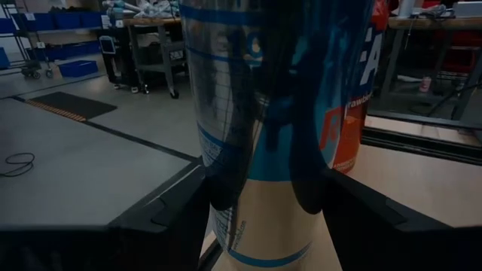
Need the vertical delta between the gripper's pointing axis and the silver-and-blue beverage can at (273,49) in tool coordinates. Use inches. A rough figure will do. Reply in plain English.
About 2 inches up.

